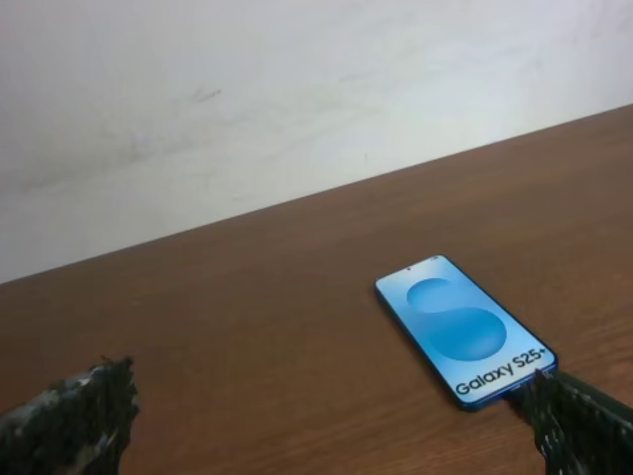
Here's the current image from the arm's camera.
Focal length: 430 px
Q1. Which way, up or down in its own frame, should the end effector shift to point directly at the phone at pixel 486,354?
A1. down

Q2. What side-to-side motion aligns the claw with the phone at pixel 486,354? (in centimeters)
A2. right 10.4 cm

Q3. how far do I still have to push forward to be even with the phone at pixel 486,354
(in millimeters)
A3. 166 mm

